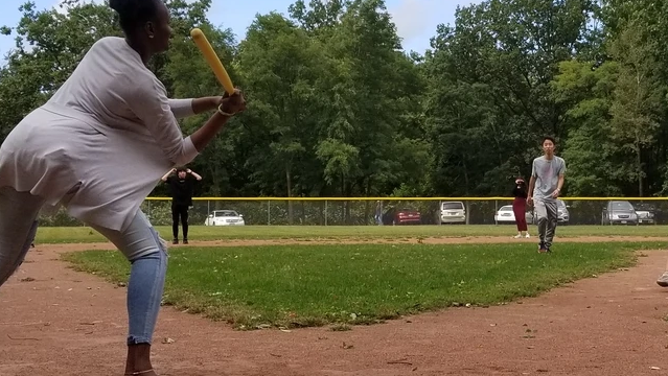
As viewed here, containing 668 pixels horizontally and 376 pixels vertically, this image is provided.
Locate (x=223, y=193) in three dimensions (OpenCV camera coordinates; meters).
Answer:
(-7.37, 0.36, 80.43)

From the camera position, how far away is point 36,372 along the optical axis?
6.93 metres

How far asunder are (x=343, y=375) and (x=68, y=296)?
20.9 ft

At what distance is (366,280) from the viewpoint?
13.1 metres

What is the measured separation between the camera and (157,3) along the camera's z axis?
20.2 ft

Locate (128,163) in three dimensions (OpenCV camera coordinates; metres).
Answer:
(-1.01, -0.12, 5.94)

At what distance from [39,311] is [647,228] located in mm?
33494

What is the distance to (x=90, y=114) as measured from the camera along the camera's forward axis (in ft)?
19.4

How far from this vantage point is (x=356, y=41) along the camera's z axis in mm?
78056

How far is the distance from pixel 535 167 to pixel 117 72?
45.2 feet

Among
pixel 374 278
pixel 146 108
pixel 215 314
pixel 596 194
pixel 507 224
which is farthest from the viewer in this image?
pixel 596 194

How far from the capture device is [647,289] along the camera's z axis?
1247 cm

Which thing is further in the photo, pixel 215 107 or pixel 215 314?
pixel 215 314

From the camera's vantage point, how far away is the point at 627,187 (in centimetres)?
6763

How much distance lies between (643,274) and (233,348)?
8.13 metres

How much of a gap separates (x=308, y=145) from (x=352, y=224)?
24.0m

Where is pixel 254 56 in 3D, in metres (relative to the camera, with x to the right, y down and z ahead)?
(-5.17, -8.67, 78.18)

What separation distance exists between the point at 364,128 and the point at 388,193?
461 cm

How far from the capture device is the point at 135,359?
5862 mm

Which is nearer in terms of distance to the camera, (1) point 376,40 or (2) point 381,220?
(2) point 381,220

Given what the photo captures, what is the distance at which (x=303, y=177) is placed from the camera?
7927 cm

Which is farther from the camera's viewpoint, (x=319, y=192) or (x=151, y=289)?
(x=319, y=192)

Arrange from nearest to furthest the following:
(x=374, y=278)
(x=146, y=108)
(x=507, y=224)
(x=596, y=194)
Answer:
(x=146, y=108), (x=374, y=278), (x=507, y=224), (x=596, y=194)
